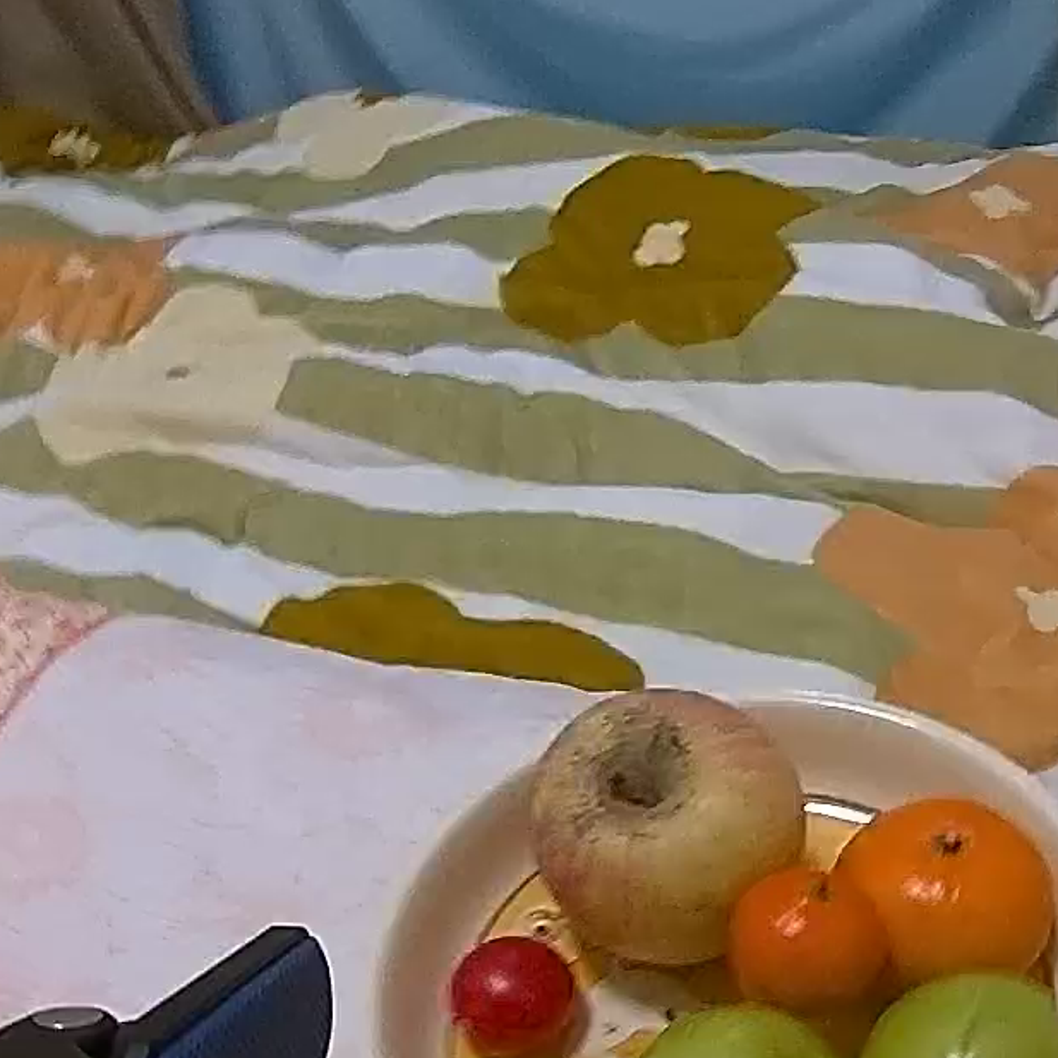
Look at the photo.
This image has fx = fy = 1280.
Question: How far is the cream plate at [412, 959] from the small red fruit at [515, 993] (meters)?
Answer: 0.034 m

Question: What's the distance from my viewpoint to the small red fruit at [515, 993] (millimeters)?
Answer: 313 mm

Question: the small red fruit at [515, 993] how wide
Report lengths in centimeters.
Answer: 3.2 cm

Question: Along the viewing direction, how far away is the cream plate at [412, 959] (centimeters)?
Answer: 32.9 cm

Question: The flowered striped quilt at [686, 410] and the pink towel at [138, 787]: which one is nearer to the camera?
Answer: the pink towel

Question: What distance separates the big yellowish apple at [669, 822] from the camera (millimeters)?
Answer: 310 mm

